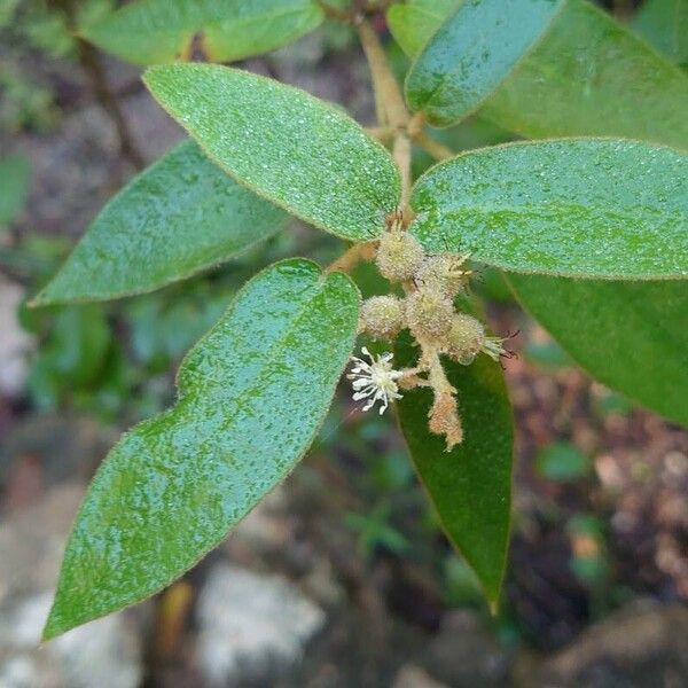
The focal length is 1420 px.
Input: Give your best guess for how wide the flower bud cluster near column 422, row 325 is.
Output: roughly 1.4 centimetres
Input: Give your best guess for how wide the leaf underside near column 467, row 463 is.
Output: roughly 1.3 centimetres
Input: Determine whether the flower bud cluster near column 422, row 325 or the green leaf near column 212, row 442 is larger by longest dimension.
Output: the green leaf
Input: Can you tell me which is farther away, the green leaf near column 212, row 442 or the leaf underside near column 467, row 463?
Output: the leaf underside
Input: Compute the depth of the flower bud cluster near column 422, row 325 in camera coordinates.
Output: roughly 16.6 centimetres
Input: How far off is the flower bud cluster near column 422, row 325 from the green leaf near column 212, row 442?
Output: roughly 2.8 centimetres
